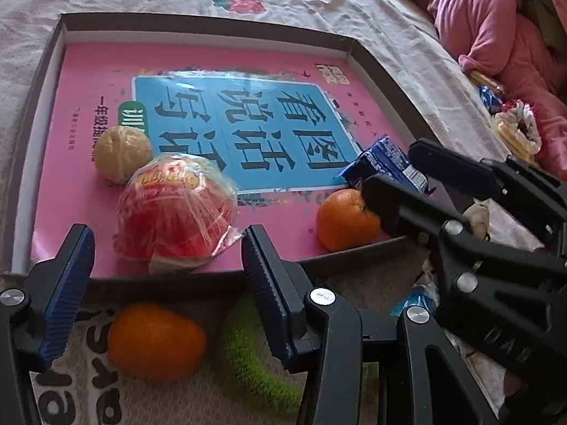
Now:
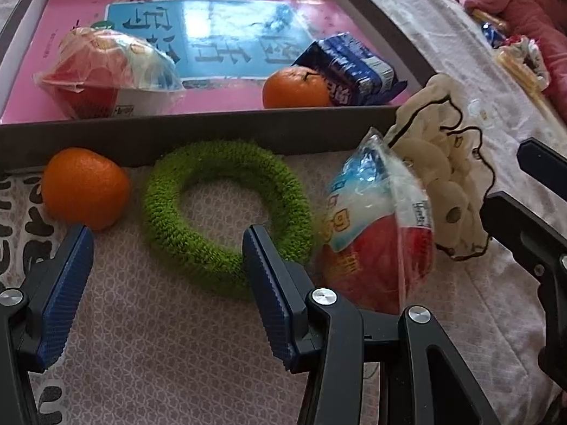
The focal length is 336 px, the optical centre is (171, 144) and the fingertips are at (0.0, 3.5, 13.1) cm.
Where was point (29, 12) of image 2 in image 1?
[46, 84]
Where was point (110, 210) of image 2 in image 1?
[191, 368]
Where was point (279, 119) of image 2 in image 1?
[340, 258]
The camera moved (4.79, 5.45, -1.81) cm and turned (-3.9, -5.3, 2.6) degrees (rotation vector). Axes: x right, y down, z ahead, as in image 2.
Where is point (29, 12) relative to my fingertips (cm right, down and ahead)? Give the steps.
Same point in image 1: (46, 84)
Lens distortion: too large to triangulate
Depth ≈ 24.1 cm
Right of the camera ≈ -11.6 cm
Down from the camera ≈ -10.8 cm
Offset = (right, down, depth) − fingertips = (-11.6, -10.8, 24.1) − (0.0, 3.5, 13.1) = (-11.6, -14.3, 11.0) cm
Between the fingers? no
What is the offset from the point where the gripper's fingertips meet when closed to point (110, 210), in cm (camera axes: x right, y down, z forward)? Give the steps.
Same point in image 1: (191, 368)
Lens distortion: too large to triangulate
Depth ≈ 13.7 cm
Right of the camera = (x − centre x) × depth / focal length = (110 − 171) × 13.7 / 336 = -2.5 cm
Down from the camera = (y − centre y) × depth / focal length = (210 − 144) × 13.7 / 336 = 2.7 cm
Offset = (right, down, depth) − fingertips = (-2.5, 2.7, 13.7) − (0.0, 3.5, 13.1) = (-2.5, -0.8, 0.6) cm
Between the fingers? maybe
